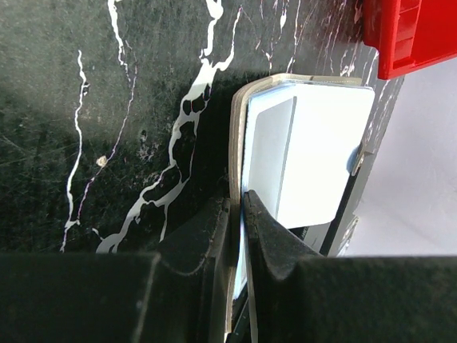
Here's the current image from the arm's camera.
1. How far ahead, along the approach direction, is the card holder seen at (308, 151) from the gripper fingers, in m? Leave out the unit.
0.051
2. Where does the card holder seen at (308, 151) sit, left or right, with respect to the gripper?
right
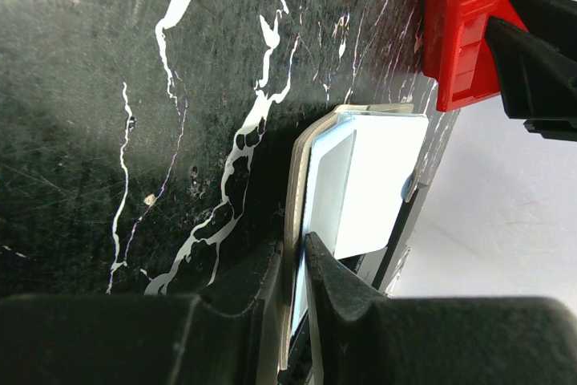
3. How far ahead, along the approach direction, is the holder seen at (366, 176) from the gripper fingers, in m? Leave out the unit.
0.053
4. Where does the holder seen at (366, 176) sit, left or right, with respect to the gripper?
right
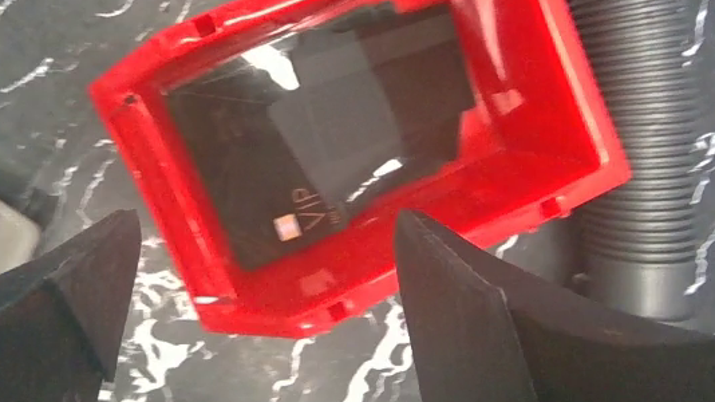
5. How far ahead, along the approach direction, is the card seen at (307, 144) from the gripper fingers, in m? Leave out the unit.
0.094
6. Where does the card seen at (307, 144) sit, left or right, with respect to the gripper?
right
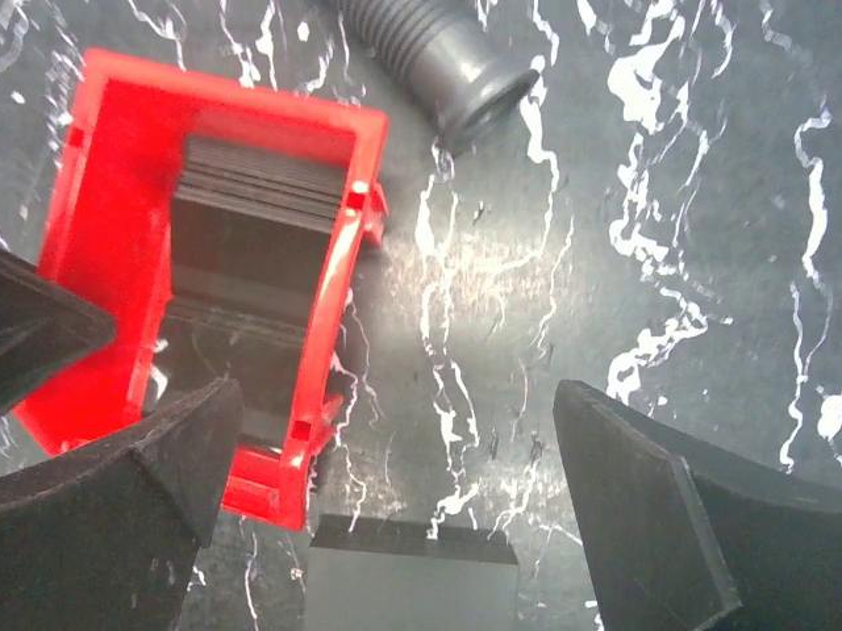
7. How far ahead, along the approach direction, is the grey hose seen at (463, 66) from the gripper fingers, in m? Leave out the unit.
0.159
8. Where does the grey hose seen at (463, 66) sit, left or right, with respect to the gripper?
right
